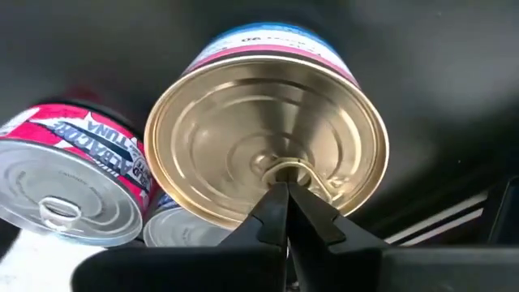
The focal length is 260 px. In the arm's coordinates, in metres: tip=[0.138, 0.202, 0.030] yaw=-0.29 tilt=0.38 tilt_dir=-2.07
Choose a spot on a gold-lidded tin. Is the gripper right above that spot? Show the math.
Gold-lidded tin: pixel (263, 165)
Going straight down, the gripper lands at: (291, 134)
Error right in the image ≈ -0.012 m
Error up in the image ≈ 0.008 m, after correcting for the viewing angle (in raw pixels, the point is below the landing spot)
Image right, in the arm's axes = (cos(yaw), sin(yaw)) = (cos(-0.29), sin(-0.29)) = (0.958, -0.286)
Image up, in the arm's axes = (-sin(yaw), cos(yaw)) = (0.286, 0.958)
Move = error right × image right + error up × image up = -0.012 × (0.958, -0.286) + 0.008 × (0.286, 0.958) = (-0.009, 0.011) m
Goal = tip + move = (0.138, 0.202) + (-0.009, 0.011) = (0.129, 0.213) m
Distance to move = √((-0.009)² + 0.011²) = 0.014 m
Lined up (within 0.02 m)? 0.014 < 0.02, so yes
